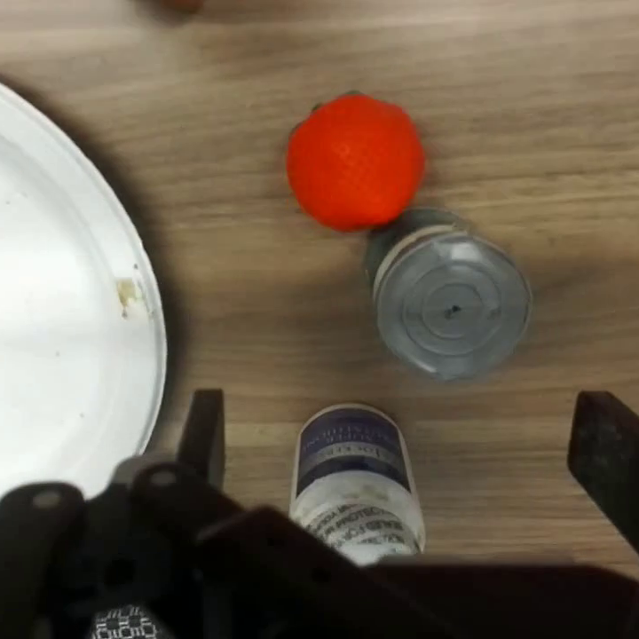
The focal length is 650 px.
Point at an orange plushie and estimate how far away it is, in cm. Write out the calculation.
Position in the image: (355, 153)
Edges: (289, 178), (421, 145)
Size in pixels = √((421 - 289)² + (178 - 145)²) = 136 px
True size ≈ 4.3 cm
Distance from the camera = focal length · true size / size in pixels = 650 · 4.3 / 136 = 20.6 cm
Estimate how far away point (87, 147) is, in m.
0.247
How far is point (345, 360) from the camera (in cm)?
26.6
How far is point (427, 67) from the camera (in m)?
0.230
